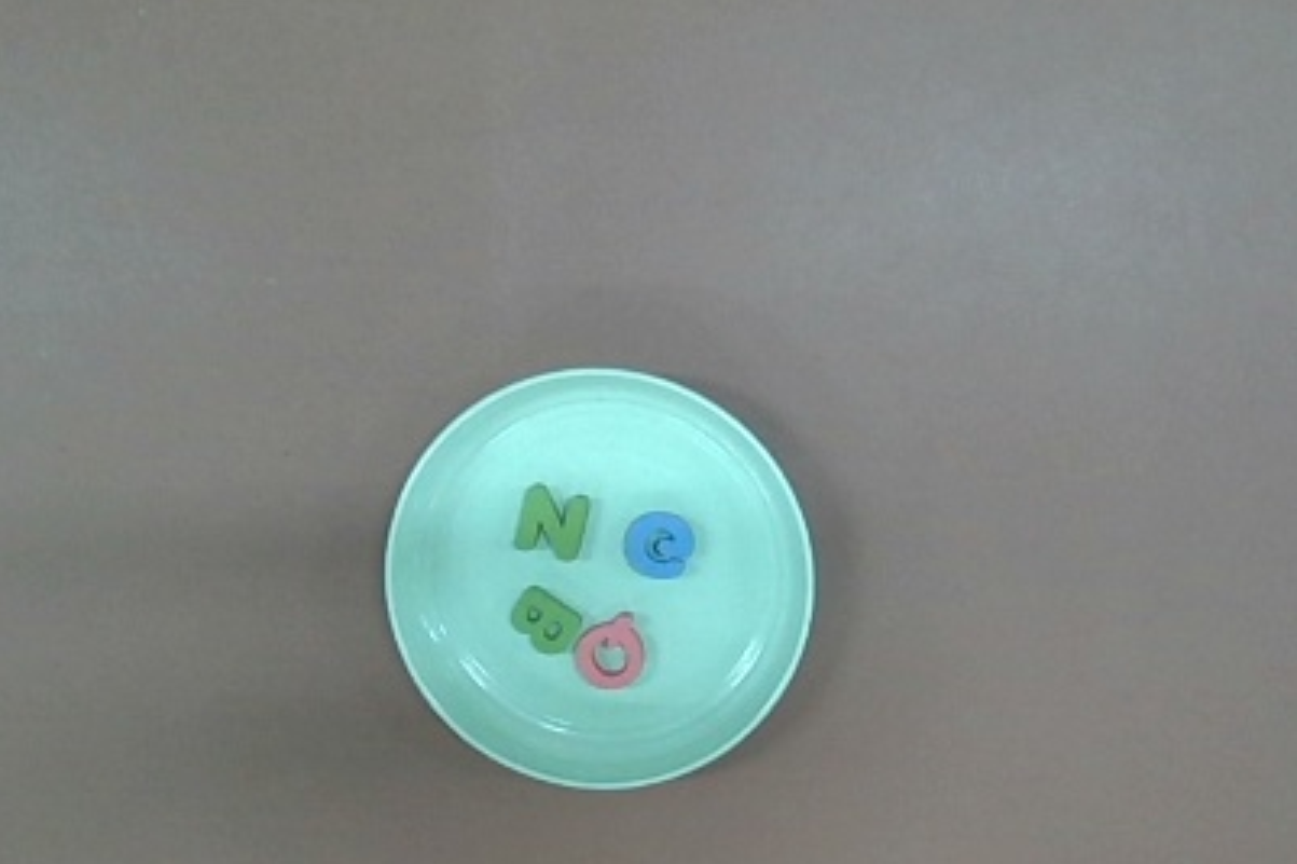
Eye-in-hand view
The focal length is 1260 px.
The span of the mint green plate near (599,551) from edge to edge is 0.197 m.
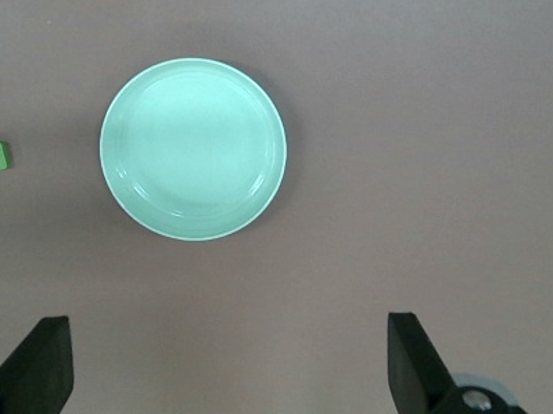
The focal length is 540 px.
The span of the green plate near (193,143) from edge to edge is 0.197 m.
